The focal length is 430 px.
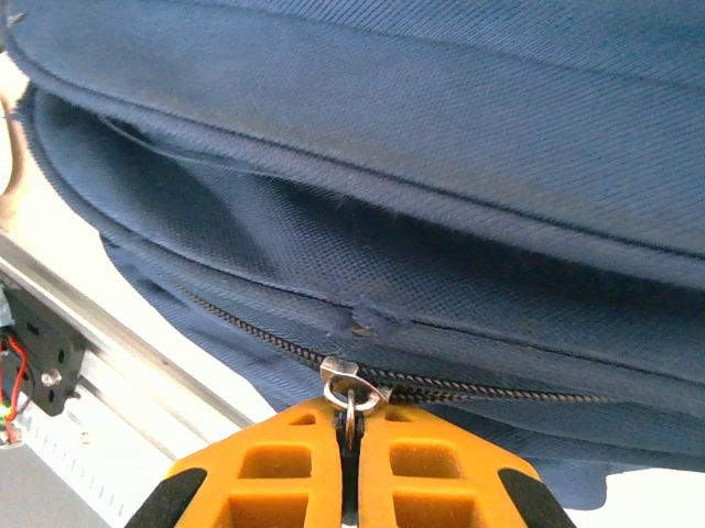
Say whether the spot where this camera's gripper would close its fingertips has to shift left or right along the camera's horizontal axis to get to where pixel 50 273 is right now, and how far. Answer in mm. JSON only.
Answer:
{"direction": "left", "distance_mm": 231}

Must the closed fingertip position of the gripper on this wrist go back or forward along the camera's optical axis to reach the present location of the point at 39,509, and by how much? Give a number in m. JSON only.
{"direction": "forward", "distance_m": 0.256}

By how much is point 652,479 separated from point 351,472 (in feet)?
0.544

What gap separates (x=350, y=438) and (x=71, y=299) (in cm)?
31.4

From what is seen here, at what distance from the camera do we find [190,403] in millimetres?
275

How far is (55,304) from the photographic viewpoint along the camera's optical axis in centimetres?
31.9

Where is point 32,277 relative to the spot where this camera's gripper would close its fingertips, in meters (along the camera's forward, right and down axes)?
(0.240, -0.253, -0.024)

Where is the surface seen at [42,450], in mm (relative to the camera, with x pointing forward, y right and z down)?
(340, -250, 150)

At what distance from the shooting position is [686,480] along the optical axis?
0.170 metres

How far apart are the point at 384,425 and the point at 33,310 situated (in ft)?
1.117

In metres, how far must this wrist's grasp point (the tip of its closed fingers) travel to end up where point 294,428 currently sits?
0.023

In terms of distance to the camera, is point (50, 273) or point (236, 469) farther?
point (50, 273)

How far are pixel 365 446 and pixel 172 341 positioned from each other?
237 mm

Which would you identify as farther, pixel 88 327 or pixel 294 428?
pixel 88 327

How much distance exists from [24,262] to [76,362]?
9.6 centimetres

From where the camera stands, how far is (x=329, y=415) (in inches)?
3.20

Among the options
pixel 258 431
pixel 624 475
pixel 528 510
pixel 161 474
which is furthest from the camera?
pixel 161 474

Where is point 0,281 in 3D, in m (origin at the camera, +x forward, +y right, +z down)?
(0.332, -0.276, 0.014)

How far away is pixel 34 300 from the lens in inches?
12.73

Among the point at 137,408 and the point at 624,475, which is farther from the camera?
the point at 137,408

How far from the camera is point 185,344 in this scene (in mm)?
270

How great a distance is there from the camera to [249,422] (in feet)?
0.845

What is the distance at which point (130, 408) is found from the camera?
0.298 meters

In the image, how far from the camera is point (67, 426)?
1.065ft

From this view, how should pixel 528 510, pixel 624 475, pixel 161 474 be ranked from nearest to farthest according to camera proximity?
pixel 528 510 < pixel 624 475 < pixel 161 474

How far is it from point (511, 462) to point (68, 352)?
0.332 meters

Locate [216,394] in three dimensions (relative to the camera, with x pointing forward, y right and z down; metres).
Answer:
(0.266, -0.086, 0.082)
